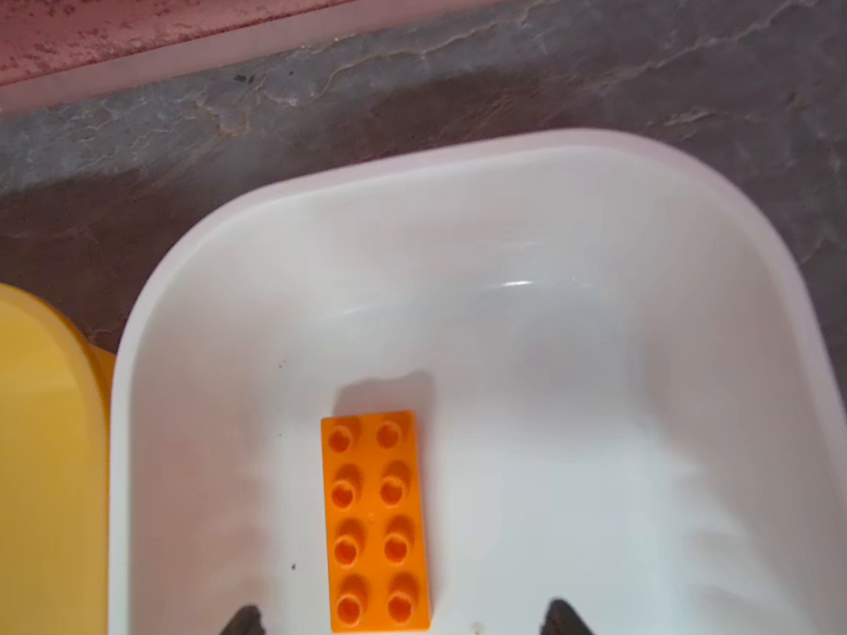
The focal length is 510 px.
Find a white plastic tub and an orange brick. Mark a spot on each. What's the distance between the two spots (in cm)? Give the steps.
White plastic tub: pixel (548, 289), depth ≈ 17.6 cm
Orange brick: pixel (371, 449), depth ≈ 16.7 cm
Offset across the image ≈ 7.8 cm
Depth offset = 17.6 - 16.7 = 0.9 cm
Total distance = √(offset across the image² + depth offset²) = √(7.8² + 0.9²) = 7.9 cm
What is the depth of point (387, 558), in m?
0.158
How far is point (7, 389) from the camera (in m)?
0.196
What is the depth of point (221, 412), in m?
0.161
